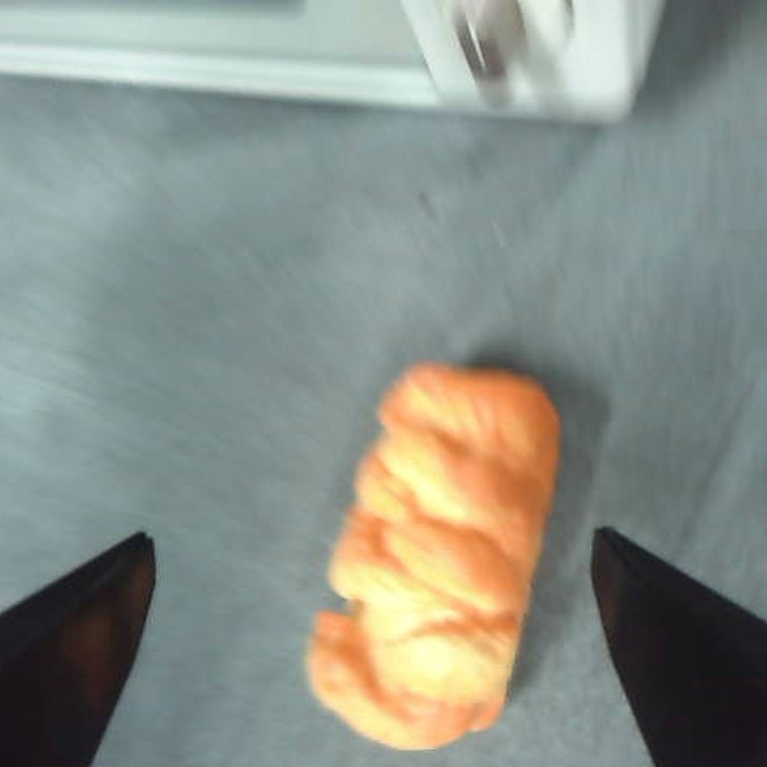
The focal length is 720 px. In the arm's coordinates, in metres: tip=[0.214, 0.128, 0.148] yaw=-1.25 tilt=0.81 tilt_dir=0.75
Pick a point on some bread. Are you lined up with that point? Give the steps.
Bread: at (445, 552)
Where the gripper would land, going straight down: (492, 586)
Gap right in the image ≈ -0.012 m
Gap up in the image ≈ 0.009 m
Image right, in the arm's axes = (cos(yaw), sin(yaw)) = (cos(-1.25), sin(-1.25)) = (0.315, -0.949)
Image up, in the arm's axes = (-sin(yaw), cos(yaw)) = (0.949, 0.315)
Move = gap right · image right + gap up · image up = -0.012 · (0.315, -0.949) + 0.009 · (0.949, 0.315) = (0.005, 0.014) m
Target = tip + move = (0.214, 0.128) + (0.005, 0.014) = (0.219, 0.142) m
Length of the move = √(0.005² + 0.014²) = 0.015 m
Lined up (within 0.02 m)? 0.015 < 0.02, so yes
